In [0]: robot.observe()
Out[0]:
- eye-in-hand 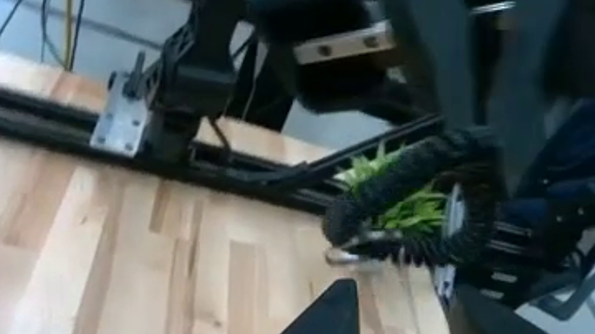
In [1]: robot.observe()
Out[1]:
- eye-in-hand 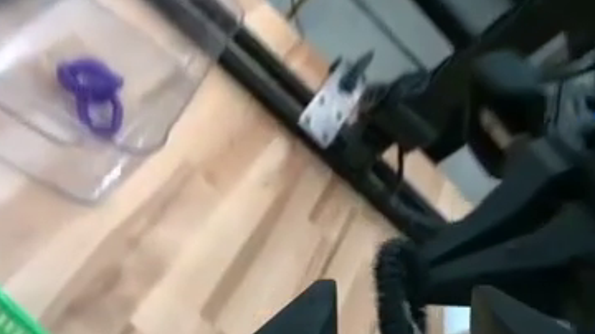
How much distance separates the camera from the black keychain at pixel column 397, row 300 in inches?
7.2 in.
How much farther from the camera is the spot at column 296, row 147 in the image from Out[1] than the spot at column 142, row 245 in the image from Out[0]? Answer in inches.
4.6 in.
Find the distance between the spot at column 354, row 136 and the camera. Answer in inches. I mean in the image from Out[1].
27.2 in.
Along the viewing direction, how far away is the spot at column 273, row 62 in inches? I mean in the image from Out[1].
28.3 in.
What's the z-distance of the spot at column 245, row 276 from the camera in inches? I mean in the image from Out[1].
21.2 in.
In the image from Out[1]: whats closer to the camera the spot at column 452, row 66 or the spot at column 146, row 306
The spot at column 146, row 306.
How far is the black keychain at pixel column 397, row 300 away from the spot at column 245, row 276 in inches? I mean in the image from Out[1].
14.6 in.
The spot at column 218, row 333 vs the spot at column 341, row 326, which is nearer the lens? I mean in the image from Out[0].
The spot at column 341, row 326.
